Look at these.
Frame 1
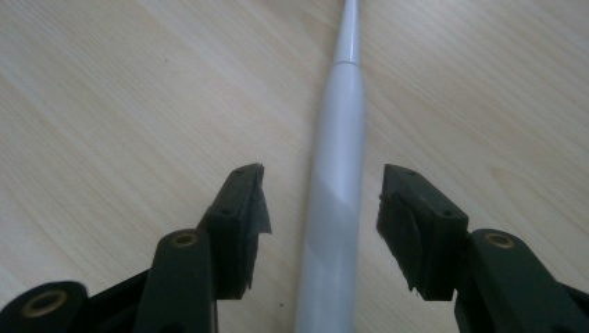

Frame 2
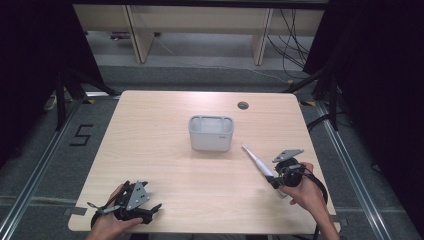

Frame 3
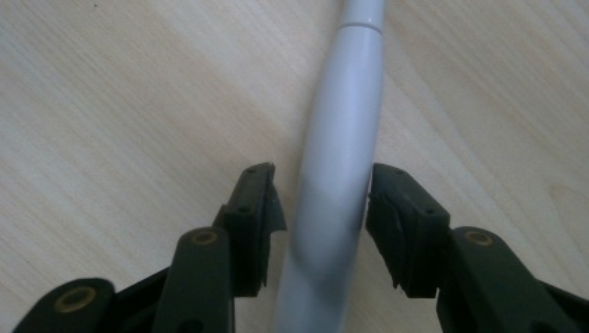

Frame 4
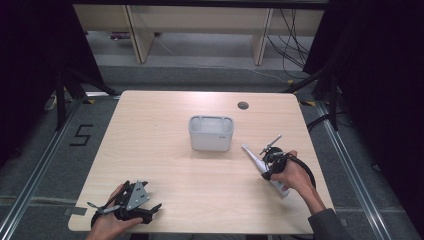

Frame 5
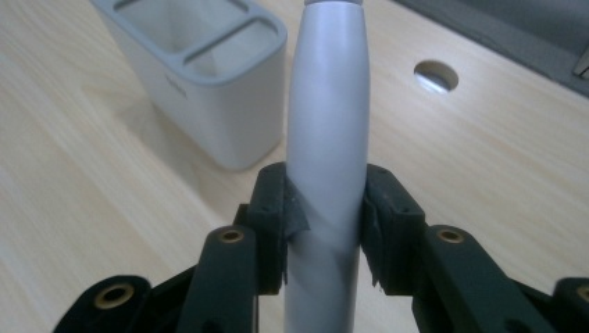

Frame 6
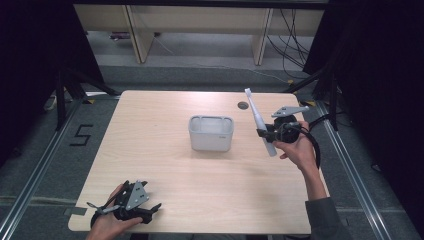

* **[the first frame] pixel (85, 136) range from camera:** 16.0 cm
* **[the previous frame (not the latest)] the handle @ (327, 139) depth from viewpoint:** 8.3 cm
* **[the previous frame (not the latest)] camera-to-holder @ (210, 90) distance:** 17.3 cm
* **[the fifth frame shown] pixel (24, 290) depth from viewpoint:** 22.0 cm
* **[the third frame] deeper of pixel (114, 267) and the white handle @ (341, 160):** pixel (114, 267)
